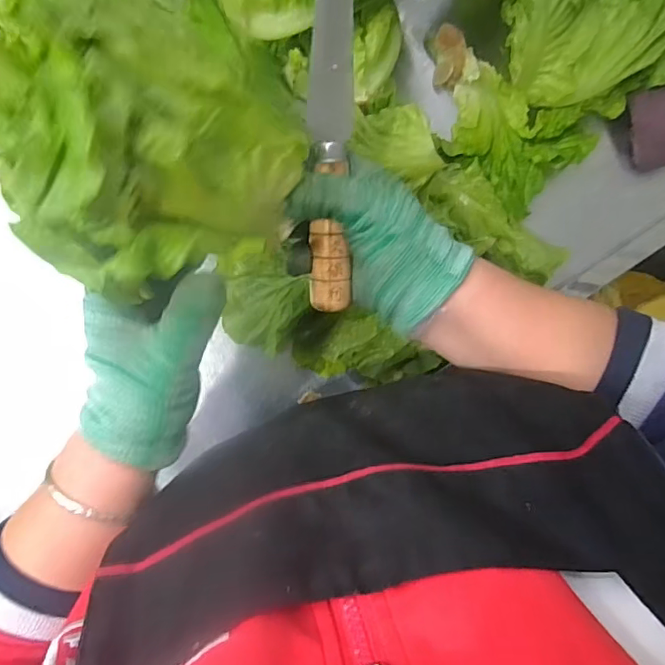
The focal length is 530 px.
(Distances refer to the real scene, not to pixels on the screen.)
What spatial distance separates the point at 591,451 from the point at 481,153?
1.039ft

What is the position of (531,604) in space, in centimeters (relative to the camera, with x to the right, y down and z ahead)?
(6.8, 9.4, 18.2)

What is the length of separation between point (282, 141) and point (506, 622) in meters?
0.218

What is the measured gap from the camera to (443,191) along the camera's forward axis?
43.9 cm

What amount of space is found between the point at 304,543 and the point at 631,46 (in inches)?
17.22

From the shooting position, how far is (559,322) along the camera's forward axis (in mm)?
293

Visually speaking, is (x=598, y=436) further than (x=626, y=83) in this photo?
No

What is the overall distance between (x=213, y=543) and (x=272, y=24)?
0.314m

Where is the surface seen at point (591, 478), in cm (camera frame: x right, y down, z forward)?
(10.3, 5.8, 21.2)

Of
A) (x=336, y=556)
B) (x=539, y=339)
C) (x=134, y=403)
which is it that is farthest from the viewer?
(x=539, y=339)

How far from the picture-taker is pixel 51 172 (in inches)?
7.61

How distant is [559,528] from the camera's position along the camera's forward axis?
202mm

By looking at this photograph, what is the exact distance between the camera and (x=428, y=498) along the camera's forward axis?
0.223 metres

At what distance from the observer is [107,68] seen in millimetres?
213

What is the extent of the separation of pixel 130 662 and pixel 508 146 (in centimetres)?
43.6

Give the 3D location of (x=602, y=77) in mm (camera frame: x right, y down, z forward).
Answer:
(213, -200, 426)

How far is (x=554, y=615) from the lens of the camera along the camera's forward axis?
0.177 meters

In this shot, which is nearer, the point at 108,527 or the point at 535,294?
the point at 108,527

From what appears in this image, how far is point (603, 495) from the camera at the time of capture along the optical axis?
8.09 inches

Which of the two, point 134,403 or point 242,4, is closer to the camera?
point 134,403

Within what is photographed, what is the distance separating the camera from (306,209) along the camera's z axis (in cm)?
27.8

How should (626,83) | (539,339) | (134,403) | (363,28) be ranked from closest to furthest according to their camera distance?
(134,403) → (539,339) → (363,28) → (626,83)

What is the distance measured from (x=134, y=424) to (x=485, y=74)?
39.1cm
